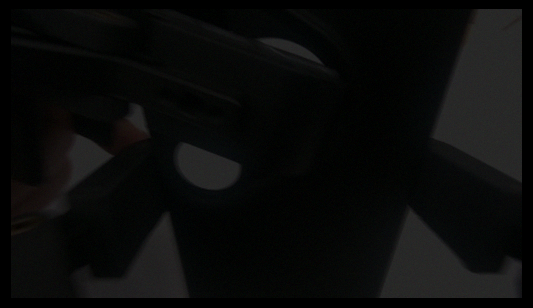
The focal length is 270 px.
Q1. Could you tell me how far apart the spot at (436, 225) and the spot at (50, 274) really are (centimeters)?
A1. 9.5 centimeters

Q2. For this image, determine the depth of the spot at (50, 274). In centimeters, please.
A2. 5.0 centimeters

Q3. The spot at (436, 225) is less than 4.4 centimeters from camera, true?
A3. no

